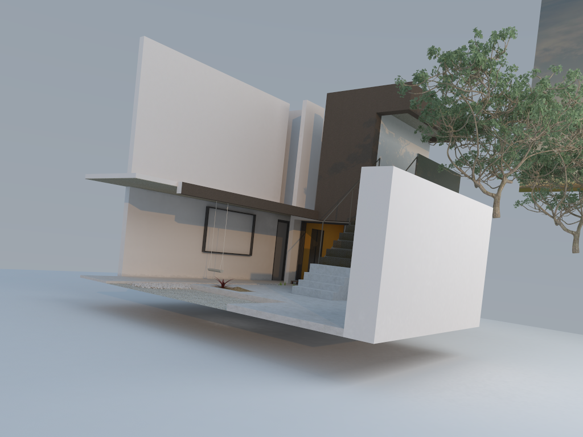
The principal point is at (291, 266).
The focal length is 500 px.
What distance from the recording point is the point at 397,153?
592 inches

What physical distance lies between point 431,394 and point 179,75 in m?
10.2

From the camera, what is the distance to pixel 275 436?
475 centimetres

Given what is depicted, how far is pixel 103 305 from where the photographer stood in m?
11.9

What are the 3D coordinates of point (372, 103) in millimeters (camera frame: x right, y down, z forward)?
(2232, -4495, 13928)

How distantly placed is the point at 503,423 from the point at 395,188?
3.18m

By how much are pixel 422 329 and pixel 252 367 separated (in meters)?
2.70

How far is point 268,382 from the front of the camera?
6.63 metres

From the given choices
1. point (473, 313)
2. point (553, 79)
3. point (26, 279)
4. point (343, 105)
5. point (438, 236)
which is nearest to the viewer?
point (438, 236)

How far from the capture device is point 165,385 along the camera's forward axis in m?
6.00

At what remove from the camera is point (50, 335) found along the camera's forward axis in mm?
8045

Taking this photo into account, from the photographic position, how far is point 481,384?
7.79 meters

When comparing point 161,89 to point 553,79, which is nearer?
point 161,89

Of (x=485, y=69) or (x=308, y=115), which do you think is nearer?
(x=485, y=69)

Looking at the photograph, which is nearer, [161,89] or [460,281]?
[460,281]

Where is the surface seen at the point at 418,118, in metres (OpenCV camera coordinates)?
(3.26, -3.79, 12.86)

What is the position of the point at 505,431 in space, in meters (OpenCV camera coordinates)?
(2.39, 1.85, 5.63)

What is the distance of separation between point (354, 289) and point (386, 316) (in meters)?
0.57

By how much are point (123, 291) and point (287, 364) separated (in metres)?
8.96

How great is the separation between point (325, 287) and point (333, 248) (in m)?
1.66

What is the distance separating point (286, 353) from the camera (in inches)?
337

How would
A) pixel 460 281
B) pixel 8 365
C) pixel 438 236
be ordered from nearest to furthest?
pixel 8 365 → pixel 438 236 → pixel 460 281

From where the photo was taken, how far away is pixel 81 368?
635 centimetres
